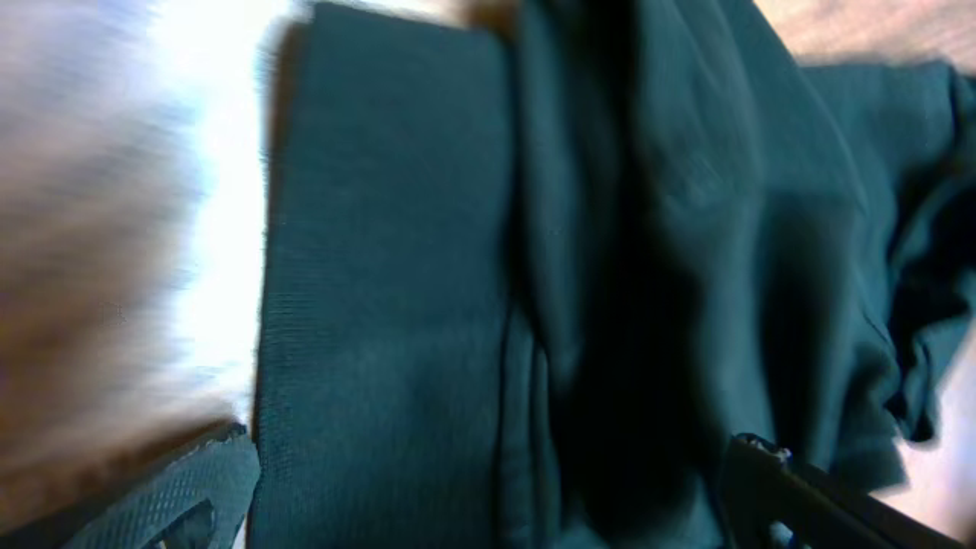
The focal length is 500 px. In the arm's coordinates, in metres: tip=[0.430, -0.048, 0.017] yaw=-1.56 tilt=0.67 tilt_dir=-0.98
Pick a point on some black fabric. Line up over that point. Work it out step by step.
Black fabric: at (493, 260)
Where the gripper would land: (439, 419)
Offset right in the image: about 0.013 m
Offset up in the image: about 0.036 m
Image right, in the arm's axes = (cos(yaw), sin(yaw)) = (cos(-1.56), sin(-1.56)) = (0.011, -1.000)
Image up, in the arm's axes = (-sin(yaw), cos(yaw)) = (1.000, 0.011)
Move = offset right * image right + offset up * image up = 0.013 * (0.011, -1.000) + 0.036 * (1.000, 0.011) = (0.036, -0.013) m
Target = tip + move = (0.430, -0.048) + (0.036, -0.013) = (0.466, -0.061) m
Length of the move = sqrt(0.036^2 + (-0.013)^2) = 0.038 m
Lined up already (within 0.02 m)? 0.038 >= 0.02, so no
